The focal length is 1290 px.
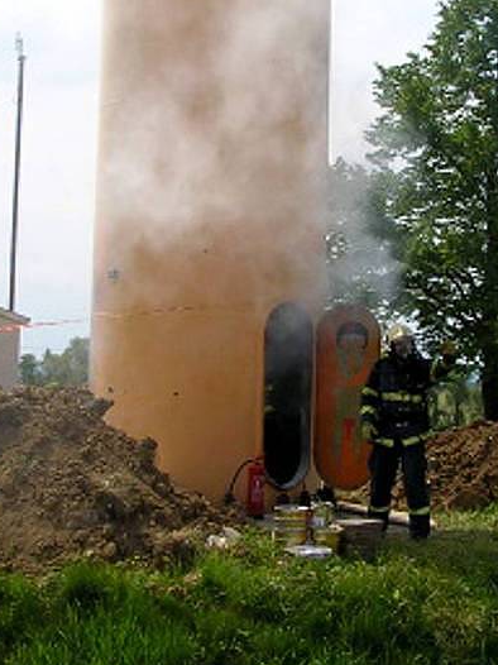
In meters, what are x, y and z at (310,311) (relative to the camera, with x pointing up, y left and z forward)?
(0.18, -0.54, 11.34)

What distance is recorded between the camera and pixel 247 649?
6.54 m

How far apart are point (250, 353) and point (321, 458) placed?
1.13 m

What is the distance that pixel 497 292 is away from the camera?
21.1m

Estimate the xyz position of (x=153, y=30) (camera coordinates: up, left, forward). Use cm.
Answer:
(259, 82, 1100)

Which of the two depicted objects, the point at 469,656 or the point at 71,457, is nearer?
the point at 469,656

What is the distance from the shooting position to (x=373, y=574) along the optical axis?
24.8 feet

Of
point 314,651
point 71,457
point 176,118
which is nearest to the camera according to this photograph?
point 314,651

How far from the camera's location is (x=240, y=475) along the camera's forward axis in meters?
11.0

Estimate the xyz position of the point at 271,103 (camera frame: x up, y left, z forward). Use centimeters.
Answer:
(198, -19, 1104)

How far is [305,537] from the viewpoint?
27.7 ft

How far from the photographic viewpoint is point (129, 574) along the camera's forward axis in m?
7.10

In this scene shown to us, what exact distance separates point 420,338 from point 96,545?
1534 cm

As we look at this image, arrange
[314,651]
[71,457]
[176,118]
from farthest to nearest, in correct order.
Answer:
[176,118] → [71,457] → [314,651]

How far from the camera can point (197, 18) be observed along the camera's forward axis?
35.7 ft

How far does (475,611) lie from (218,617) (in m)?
1.62

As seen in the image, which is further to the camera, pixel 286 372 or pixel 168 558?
pixel 286 372

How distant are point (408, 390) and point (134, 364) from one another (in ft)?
8.26

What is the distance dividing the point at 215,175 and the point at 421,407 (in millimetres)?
2670

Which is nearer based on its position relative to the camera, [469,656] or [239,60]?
[469,656]

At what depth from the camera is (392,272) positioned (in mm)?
21793

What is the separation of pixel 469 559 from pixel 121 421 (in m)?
3.77

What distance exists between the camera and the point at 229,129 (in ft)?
35.8
